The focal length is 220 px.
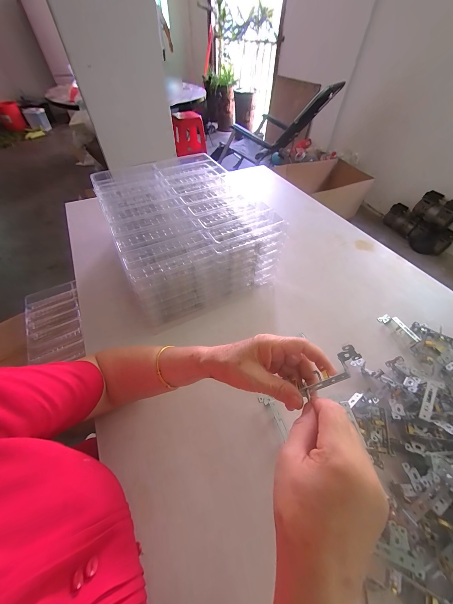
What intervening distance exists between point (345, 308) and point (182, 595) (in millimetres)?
580

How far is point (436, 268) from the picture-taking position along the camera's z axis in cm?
184.2

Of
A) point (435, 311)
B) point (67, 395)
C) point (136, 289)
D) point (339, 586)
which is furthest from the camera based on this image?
point (435, 311)

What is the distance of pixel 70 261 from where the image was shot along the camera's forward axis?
1799 millimetres

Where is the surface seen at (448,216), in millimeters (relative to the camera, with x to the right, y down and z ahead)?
(1805, -695, 1793)

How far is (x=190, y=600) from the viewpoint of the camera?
0.270 metres

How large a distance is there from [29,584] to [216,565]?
0.764 feet

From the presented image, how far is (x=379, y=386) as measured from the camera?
0.426 m

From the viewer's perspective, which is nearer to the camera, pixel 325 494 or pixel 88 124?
pixel 325 494

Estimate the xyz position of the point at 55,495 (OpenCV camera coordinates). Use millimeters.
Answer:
(-159, 179, 203)

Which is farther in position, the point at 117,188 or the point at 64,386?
the point at 117,188

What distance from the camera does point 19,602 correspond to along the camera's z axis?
0.153m

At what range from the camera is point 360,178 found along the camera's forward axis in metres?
2.109

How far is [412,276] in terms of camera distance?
2.073 ft

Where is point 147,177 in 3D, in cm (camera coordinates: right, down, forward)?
(-21.7, -34.4, 60.6)

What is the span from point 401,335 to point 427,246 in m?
2.052

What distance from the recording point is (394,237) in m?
2.066

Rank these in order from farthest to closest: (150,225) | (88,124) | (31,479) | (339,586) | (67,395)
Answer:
(88,124) > (150,225) > (67,395) > (31,479) > (339,586)

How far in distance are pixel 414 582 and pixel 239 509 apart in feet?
0.735

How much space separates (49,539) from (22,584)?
2.7 centimetres

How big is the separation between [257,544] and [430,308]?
630 millimetres

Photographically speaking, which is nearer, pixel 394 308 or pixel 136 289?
pixel 136 289

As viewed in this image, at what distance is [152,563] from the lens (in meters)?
0.287
